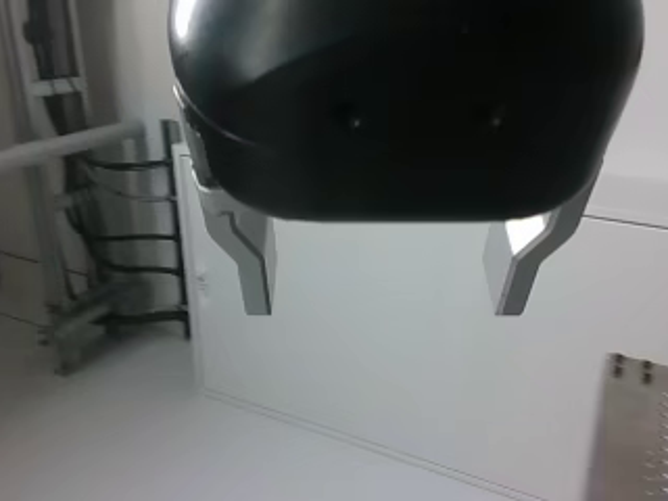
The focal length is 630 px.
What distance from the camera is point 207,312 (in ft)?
5.420

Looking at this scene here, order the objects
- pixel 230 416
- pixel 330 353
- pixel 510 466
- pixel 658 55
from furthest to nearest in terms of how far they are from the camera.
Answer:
pixel 230 416 > pixel 330 353 > pixel 510 466 > pixel 658 55

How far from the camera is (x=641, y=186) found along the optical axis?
1.097m

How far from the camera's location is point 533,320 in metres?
1.254

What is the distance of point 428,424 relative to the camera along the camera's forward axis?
146.5cm

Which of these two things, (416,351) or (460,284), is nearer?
(460,284)

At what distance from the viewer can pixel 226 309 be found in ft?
5.319

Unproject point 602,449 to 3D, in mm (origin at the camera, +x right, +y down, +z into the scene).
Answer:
(250, 186, 587)

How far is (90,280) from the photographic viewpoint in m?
1.947

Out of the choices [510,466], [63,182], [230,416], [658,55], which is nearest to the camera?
[658,55]

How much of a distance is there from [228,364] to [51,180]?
721 mm

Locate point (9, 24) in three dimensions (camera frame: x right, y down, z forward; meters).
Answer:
(-0.764, -0.533, 1.520)

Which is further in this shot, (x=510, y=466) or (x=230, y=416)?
(x=230, y=416)

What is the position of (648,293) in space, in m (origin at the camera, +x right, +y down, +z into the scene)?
(0.564, 0.077, 1.138)

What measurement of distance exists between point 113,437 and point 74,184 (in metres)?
0.724

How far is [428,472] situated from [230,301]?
641 millimetres

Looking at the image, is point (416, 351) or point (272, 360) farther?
point (272, 360)

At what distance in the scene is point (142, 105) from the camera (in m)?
1.696

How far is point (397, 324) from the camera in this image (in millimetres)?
1404

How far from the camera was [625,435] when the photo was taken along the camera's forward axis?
23.92 inches

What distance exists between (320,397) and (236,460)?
0.251m

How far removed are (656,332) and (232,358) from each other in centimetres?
100.8

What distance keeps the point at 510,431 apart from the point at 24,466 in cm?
112.5
